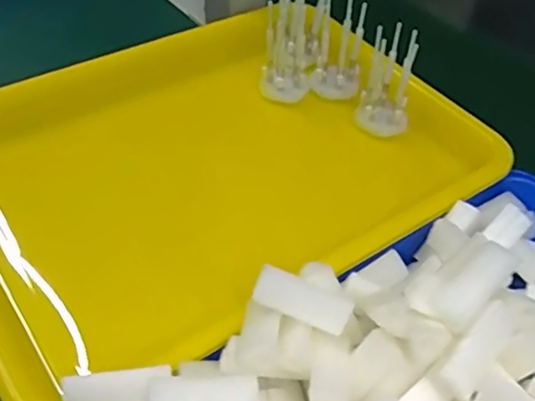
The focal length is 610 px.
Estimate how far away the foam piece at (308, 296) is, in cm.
28.4
